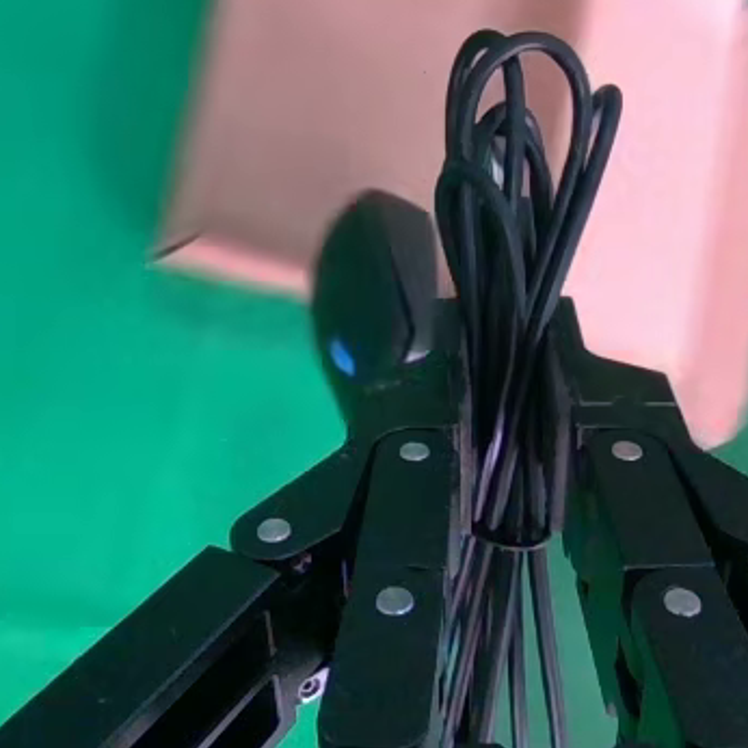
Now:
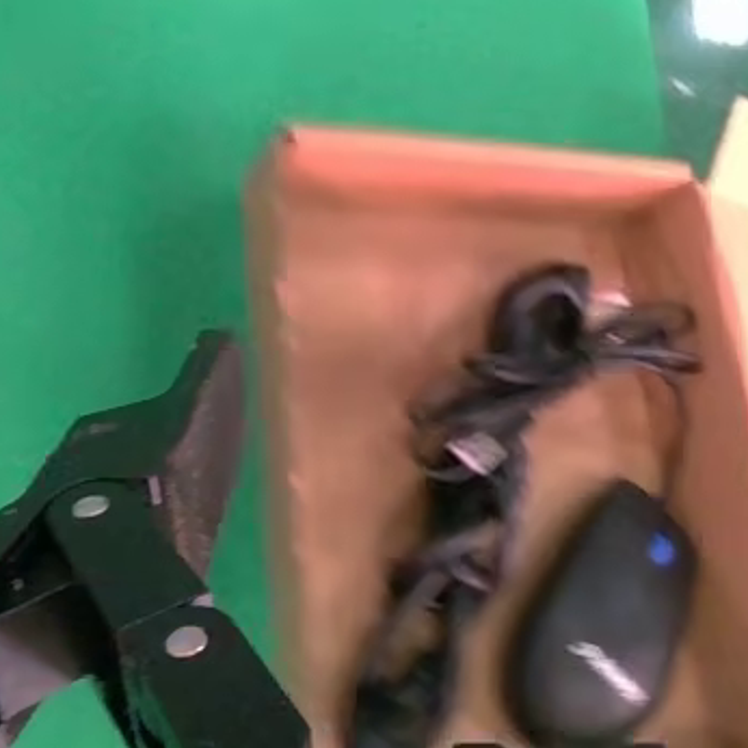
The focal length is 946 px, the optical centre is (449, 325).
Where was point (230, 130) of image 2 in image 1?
out of view
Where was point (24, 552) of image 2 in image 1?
on the gripper
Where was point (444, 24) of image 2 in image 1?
out of view
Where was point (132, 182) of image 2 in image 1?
out of view
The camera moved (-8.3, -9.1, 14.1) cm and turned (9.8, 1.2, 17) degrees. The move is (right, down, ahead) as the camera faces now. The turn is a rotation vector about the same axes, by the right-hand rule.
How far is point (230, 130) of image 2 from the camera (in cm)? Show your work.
Same point in image 1: out of view, so can't triangulate
Depth by eye ≈ 34.5 cm
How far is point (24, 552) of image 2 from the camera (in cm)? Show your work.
Same point in image 1: it moves with the camera, so can't triangulate
Depth by eye ≈ 10.4 cm
